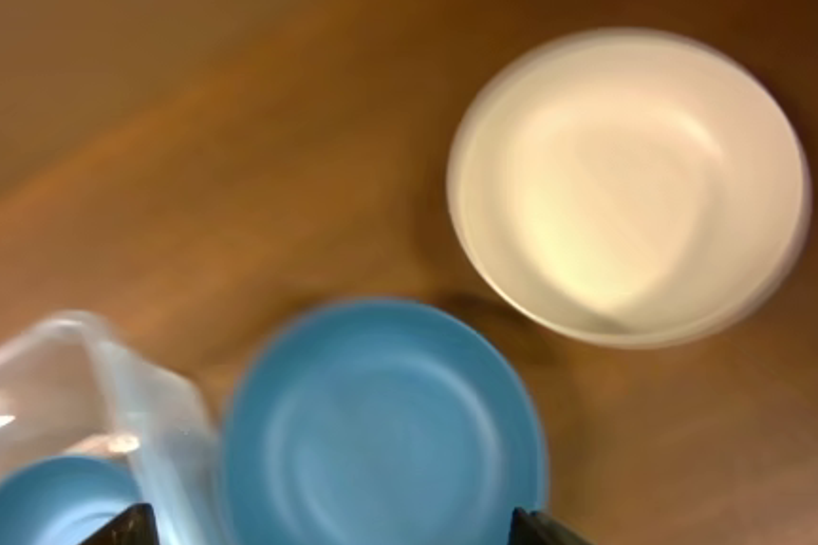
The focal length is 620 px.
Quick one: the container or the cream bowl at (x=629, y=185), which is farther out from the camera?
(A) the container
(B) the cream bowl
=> B
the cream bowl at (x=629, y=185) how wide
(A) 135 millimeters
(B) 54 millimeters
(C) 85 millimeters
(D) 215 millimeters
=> D
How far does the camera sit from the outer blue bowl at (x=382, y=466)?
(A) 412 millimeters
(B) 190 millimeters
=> A
